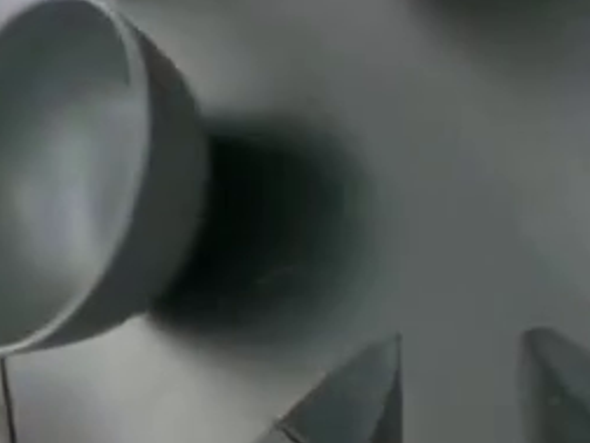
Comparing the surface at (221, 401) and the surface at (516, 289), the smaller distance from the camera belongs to the surface at (516, 289).
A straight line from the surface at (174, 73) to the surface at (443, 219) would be 13 cm long.
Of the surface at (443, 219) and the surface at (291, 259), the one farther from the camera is the surface at (291, 259).
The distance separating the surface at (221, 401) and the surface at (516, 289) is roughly 15 cm.
